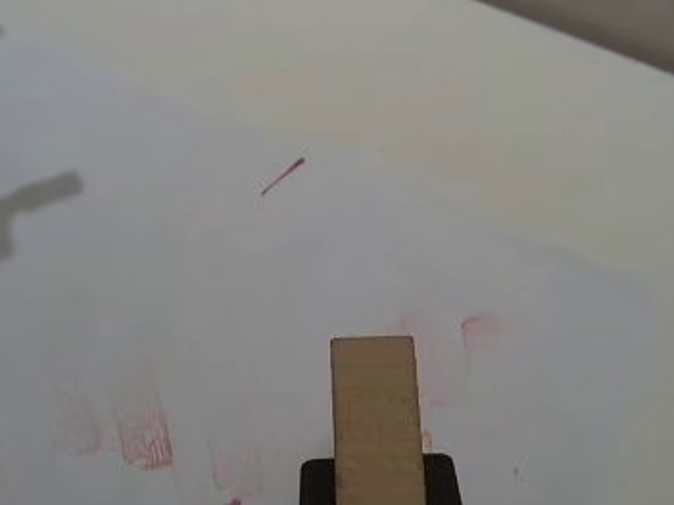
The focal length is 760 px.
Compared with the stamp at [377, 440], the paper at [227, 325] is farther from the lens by six centimetres.
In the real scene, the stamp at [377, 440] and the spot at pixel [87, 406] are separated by nine centimetres, point to point.
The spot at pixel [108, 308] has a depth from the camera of twenty-three centimetres.
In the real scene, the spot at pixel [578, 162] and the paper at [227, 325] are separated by thirteen centimetres, point to point.
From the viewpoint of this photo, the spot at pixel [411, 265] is twenty-four centimetres away.
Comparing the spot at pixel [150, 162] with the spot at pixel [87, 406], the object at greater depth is the spot at pixel [150, 162].
